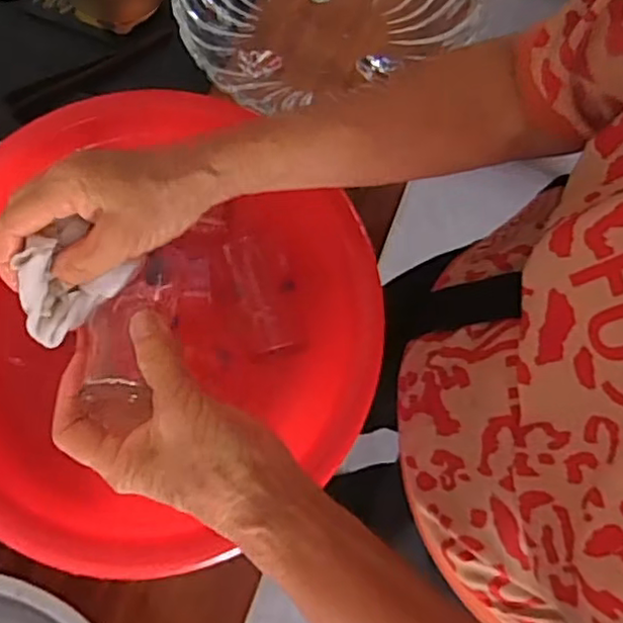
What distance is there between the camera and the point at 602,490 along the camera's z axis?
31.2 cm

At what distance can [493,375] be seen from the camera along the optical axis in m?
0.393

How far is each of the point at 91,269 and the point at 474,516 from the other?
252 millimetres

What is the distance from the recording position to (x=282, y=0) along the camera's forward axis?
1.784 feet

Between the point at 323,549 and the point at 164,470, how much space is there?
79 mm

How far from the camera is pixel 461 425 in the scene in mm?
411

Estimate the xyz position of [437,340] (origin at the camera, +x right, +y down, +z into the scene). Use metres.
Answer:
(0.077, 0.014, 0.443)

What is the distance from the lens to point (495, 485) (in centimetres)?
39.1

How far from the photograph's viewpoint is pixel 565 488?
0.342 metres

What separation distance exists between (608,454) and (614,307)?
0.203ft

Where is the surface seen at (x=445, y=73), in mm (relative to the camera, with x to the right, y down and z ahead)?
(72, -131, 352)

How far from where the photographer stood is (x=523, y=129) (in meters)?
0.369

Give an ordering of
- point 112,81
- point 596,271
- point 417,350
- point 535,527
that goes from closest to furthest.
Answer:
point 596,271, point 535,527, point 417,350, point 112,81

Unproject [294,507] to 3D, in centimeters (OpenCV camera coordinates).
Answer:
(-1.0, 8.7, 32.5)

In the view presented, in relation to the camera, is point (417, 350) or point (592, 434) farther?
point (417, 350)

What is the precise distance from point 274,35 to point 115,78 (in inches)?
5.83

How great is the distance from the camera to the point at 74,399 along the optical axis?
0.348 meters

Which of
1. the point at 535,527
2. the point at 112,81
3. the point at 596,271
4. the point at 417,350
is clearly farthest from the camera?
the point at 112,81

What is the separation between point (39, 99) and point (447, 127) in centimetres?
36.7

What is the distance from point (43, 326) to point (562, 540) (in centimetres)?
27.2

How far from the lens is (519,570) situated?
0.396m

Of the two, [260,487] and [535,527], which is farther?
[535,527]
